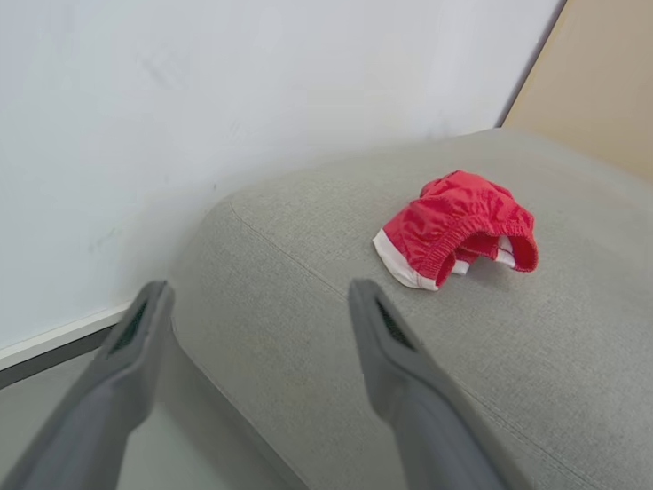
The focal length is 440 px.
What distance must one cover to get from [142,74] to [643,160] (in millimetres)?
1411

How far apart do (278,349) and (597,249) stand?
425 mm

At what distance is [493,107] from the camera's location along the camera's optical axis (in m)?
1.530

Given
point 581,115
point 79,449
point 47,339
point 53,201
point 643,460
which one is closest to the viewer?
point 79,449

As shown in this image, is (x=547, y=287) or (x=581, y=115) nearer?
(x=547, y=287)

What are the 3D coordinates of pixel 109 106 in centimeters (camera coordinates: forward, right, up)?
(47.2, -25.1, 16.3)

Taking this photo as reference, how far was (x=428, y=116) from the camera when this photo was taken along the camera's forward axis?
3.858 feet

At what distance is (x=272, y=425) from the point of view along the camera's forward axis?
1.623 feet

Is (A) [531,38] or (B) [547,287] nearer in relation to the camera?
(B) [547,287]

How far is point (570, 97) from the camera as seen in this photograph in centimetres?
141.9

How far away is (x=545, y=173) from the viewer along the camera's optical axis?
817mm

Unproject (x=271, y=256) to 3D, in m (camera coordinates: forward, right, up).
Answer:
(0.477, -0.061, -0.012)

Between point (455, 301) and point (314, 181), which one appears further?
point (314, 181)

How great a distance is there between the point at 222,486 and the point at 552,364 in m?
0.420

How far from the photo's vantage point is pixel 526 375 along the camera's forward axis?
39.9 centimetres

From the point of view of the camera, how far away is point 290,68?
0.681 metres

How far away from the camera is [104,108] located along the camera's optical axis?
468 millimetres

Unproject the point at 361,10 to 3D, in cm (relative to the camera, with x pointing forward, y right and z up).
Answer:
(73.6, 5.6, 38.7)

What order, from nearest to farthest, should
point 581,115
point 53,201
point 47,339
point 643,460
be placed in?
1. point 643,460
2. point 53,201
3. point 47,339
4. point 581,115

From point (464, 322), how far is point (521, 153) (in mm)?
604

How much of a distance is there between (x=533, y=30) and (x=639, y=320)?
1183 mm

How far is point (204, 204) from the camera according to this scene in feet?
2.265

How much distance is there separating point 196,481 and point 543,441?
415 mm
